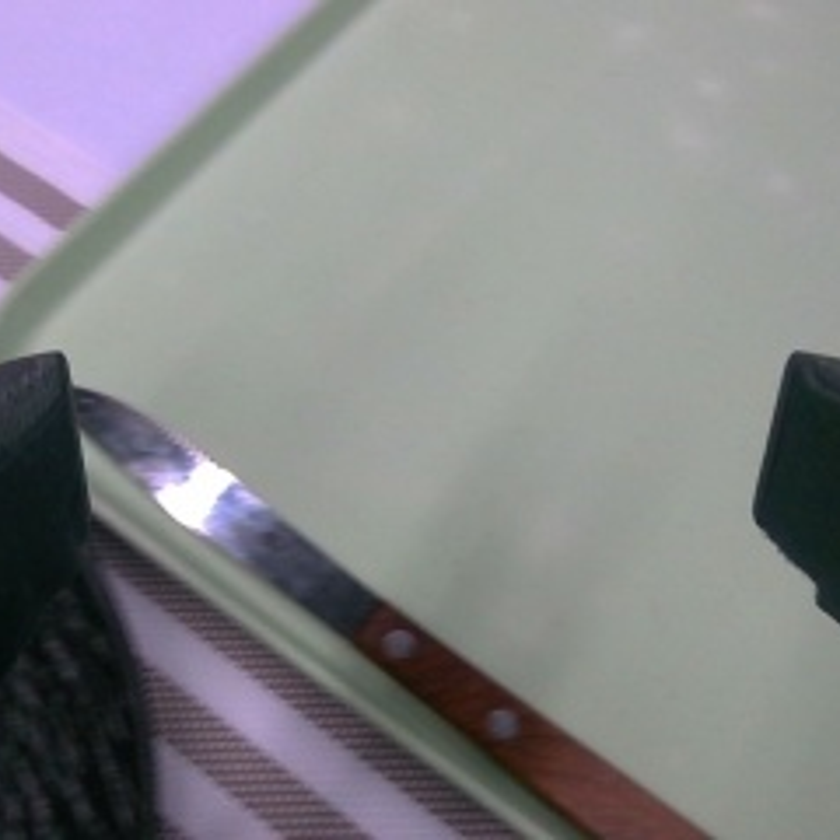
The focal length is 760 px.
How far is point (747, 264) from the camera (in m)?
0.226
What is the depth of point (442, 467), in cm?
19.7
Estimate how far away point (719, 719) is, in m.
0.172
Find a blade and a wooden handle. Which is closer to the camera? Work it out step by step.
Blade: at (194, 488), depth ≈ 19.2 cm
Wooden handle: at (572, 778), depth ≈ 15.8 cm
Comparison: 15.8 < 19.2
Closer to the camera: wooden handle
